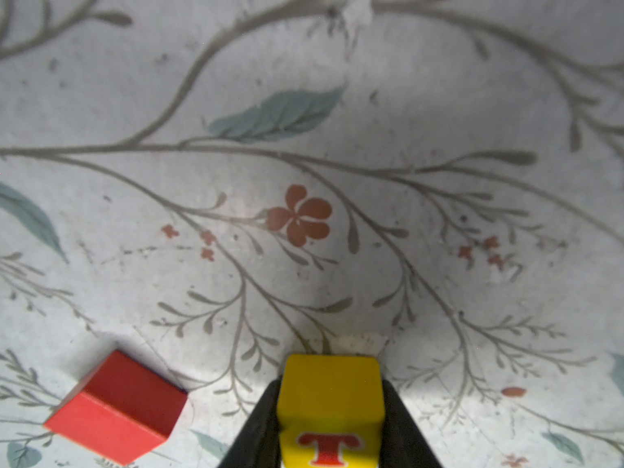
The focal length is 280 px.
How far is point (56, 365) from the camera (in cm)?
9.9
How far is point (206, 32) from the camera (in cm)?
5.1
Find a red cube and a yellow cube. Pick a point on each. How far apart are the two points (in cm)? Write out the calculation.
Red cube: at (118, 413), depth ~ 8.5 cm
Yellow cube: at (330, 402), depth ~ 7.7 cm
Difference across the image ~ 6.6 cm
Depth difference = 8.5 - 7.7 = 0.8 cm
Straight-line distance = sqrt(difference across the image**2 + depth difference**2) = sqrt(6.6**2 + 0.8**2) = 6.6 cm
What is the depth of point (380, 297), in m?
0.078
